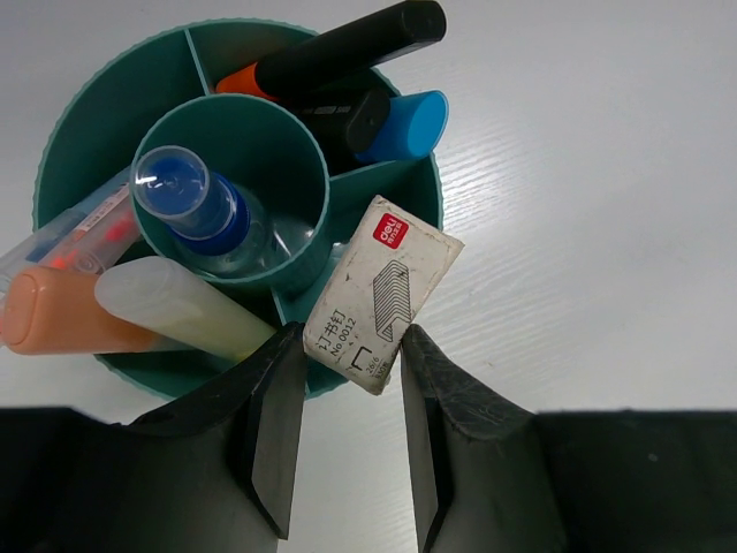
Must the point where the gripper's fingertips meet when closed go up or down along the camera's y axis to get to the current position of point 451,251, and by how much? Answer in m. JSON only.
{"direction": "up", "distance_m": 0.025}

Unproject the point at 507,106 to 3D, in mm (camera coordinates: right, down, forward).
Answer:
(84, -110, 279)

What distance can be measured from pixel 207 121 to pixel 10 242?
0.577ft

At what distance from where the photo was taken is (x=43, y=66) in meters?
0.26

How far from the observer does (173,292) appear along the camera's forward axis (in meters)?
0.12

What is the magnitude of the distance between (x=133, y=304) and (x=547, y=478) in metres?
0.11

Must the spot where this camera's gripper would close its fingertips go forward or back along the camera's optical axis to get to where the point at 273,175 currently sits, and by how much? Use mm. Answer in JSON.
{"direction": "forward", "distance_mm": 32}

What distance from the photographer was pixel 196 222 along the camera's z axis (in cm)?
10.9

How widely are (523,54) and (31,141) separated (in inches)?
11.70

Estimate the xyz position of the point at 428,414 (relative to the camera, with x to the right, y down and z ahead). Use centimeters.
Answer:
(1.0, 2.3, 8.0)

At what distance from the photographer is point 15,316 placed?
0.11 meters

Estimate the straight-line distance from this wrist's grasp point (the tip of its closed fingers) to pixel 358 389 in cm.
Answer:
11.3

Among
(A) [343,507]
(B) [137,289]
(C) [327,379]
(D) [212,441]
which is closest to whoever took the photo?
(D) [212,441]

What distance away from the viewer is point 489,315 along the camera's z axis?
265 mm

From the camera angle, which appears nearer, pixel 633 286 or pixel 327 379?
pixel 327 379

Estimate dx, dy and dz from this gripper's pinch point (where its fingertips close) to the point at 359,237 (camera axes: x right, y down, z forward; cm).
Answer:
(0.2, -2.9, -1.7)

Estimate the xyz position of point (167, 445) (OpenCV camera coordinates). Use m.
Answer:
(-0.022, 0.018, 0.048)

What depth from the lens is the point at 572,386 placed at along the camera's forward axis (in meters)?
0.27

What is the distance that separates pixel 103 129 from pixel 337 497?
0.691 ft

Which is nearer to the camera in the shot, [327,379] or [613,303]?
[327,379]

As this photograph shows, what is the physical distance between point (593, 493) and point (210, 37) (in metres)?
0.20

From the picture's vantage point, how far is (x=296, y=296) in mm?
202

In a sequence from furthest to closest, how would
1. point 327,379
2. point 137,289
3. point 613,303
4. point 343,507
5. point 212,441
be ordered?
point 613,303 → point 343,507 → point 327,379 → point 137,289 → point 212,441

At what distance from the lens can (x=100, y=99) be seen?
0.17 meters

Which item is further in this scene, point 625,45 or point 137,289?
point 625,45

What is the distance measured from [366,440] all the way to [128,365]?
0.14m

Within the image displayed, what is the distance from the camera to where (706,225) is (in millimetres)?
283
